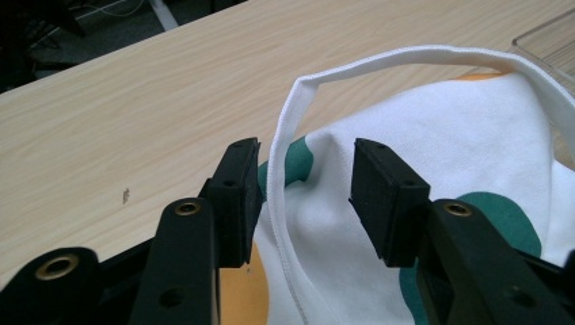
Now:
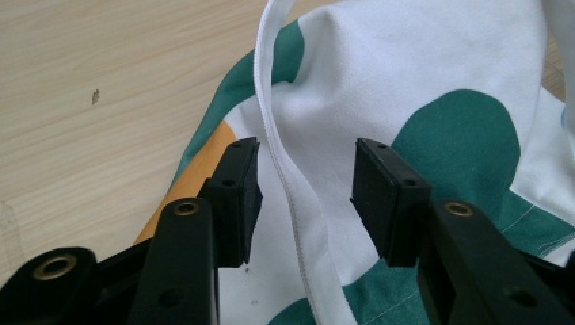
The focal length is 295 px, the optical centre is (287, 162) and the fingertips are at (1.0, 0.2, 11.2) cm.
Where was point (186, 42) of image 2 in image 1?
[204, 133]
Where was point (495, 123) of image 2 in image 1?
[509, 222]
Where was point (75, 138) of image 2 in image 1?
[109, 239]
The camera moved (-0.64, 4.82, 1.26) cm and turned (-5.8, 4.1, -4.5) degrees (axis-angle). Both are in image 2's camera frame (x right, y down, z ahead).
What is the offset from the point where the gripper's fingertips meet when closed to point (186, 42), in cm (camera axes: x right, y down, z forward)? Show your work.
Same point in image 1: (204, 133)
Lens distortion: small
Without the rotation = (204, 133) rotated by (5.8, -4.1, 4.5) degrees = (183, 94)
Disparity in y = 94 − 42 = 52 px
Pixels from centre = 94 − 162 = -68 px
Depth = (focal length × move down − pixels from centre × move ahead) ÷ disparity = (295 × 4.82 − (-68) × 1.26) ÷ 52 = (1421.9 − (-85.68)) ÷ 52 = 1507.58 ÷ 52 = 29.0 cm
Right of the camera = (x − centre x) × depth ÷ focal length = (186 − 287) × 29.0 ÷ 295 = -9.9 cm
Down from the camera = (y − centre y) × depth ÷ focal length = (42 − 162) × 29.0 ÷ 295 = -11.8 cm
Offset = (right, down, depth) − fingertips = (-9.9, -11.8, 29.0) − (1.0, 0.2, 11.2) = (-10.9, -12.0, 17.8) cm
Would the fingertips close on that exact spot? no
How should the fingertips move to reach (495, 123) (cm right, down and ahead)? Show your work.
Same point in image 1: (509, 222)
Lens distortion: small
Without the rotation = (509, 222) rotated by (5.8, -4.1, 4.5) degrees = (470, 205)
Disparity in y = 205 − 123 = 82 px
Pixels from centre = 205 − 162 = 43 px
Depth = (focal length × move down − pixels from centre × move ahead) ÷ disparity = (295 × 4.82 − 43 × 1.26) ÷ 82 = (1421.9 − 54.18) ÷ 82 = 1367.72 ÷ 82 = 16.7 cm
Right of the camera = (x − centre x) × depth ÷ focal length = (495 − 287) × 16.7 ÷ 295 = 11.8 cm
Down from the camera = (y − centre y) × depth ÷ focal length = (123 − 162) × 16.7 ÷ 295 = -2.2 cm
Offset = (right, down, depth) − fingertips = (11.8, -2.2, 16.7) − (1.0, 0.2, 11.2) = (10.8, -2.4, 5.5) cm
Would the fingertips close on that exact spot? no
